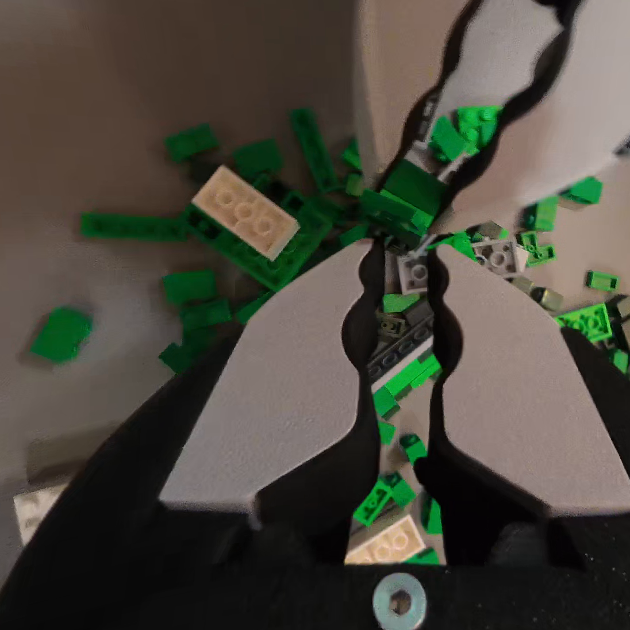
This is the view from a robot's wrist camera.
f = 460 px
From the viewpoint of this photo, pixel (374, 531) is 18.8 centimetres away.
From the viewpoint of this photo, the green assembly located at (408, 194) is 12.0 centimetres away.
From the viewpoint of this photo, pixel (534, 330) is 8.7 centimetres away.
From the viewpoint of this photo, pixel (75, 358) is 18.1 centimetres away.
From the viewpoint of this photo, pixel (565, 279) is 19.6 centimetres away.
From the viewpoint of this photo, pixel (400, 514) is 18.8 centimetres away.
